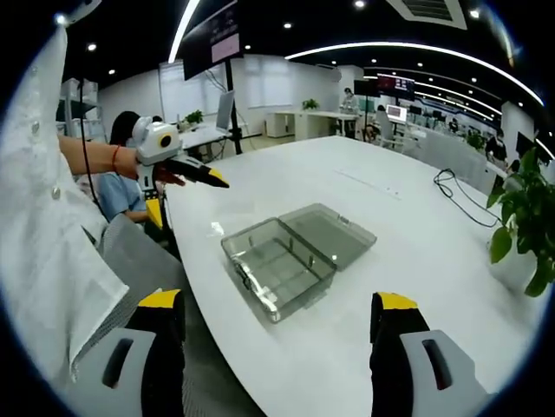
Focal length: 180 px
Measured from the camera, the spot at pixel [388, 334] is 0.08 m away.
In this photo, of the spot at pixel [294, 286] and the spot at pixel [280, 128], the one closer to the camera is the spot at pixel [294, 286].
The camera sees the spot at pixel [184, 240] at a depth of 0.37 m.
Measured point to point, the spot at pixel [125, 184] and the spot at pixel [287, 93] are 5.58 m apart.
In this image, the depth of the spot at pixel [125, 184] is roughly 0.74 m.
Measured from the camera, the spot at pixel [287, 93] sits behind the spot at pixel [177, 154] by 4.58 m.
